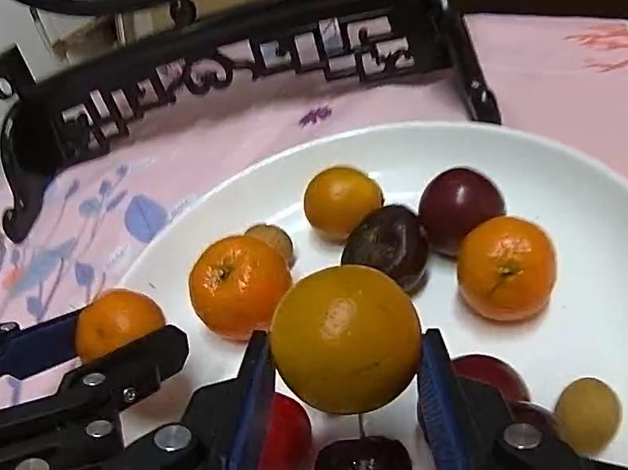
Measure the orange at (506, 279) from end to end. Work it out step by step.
Actual size ≈ 4.0 cm
Opposite edges: (506, 216), (506, 321)
Size in the image = 321 − 216 = 105 px
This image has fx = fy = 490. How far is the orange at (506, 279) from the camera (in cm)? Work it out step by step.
Depth = focal length × actual size ÷ size in the image = 490 × 4.0 ÷ 105 = 18.7 cm
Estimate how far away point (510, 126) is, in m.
0.302
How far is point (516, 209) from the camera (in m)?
0.230
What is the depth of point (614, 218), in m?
0.195
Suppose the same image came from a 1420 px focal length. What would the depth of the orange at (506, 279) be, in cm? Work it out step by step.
Depth = focal length × actual size ÷ size in the image = 1420 × 4.0 ÷ 105 = 54.1 cm
